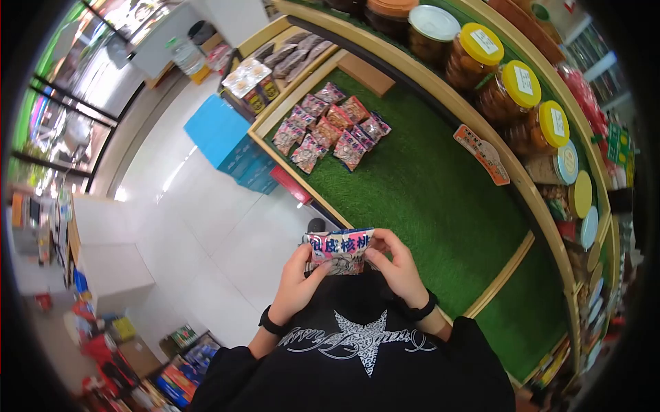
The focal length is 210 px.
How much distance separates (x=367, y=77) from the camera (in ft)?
2.270

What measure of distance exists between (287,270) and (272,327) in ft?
0.343

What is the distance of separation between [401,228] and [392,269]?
0.467 meters

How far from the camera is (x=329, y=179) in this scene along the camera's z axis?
763mm

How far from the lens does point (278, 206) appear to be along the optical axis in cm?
141.9

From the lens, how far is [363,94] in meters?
0.732

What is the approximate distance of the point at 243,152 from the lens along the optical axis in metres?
0.856

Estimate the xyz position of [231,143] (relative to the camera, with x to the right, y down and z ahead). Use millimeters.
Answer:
(-392, -238, 773)

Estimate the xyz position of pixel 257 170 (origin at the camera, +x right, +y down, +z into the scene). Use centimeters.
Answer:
(-36.4, -16.0, 103.8)

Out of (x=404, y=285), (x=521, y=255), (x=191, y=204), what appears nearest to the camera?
(x=404, y=285)

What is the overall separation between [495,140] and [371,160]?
483mm

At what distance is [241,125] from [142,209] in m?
1.758

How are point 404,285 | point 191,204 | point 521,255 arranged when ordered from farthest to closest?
1. point 191,204
2. point 521,255
3. point 404,285

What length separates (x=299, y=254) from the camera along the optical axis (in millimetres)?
317

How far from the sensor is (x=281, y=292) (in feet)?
0.983

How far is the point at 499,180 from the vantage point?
0.330 m

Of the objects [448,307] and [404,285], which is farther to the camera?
[448,307]

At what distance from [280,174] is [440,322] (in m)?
0.883

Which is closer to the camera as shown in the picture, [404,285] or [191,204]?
[404,285]

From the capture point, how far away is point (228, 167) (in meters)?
0.840

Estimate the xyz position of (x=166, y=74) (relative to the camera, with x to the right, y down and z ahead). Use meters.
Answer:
(-1.953, -1.539, 1.625)

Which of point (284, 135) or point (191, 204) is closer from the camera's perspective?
point (284, 135)

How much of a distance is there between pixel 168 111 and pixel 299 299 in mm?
2226
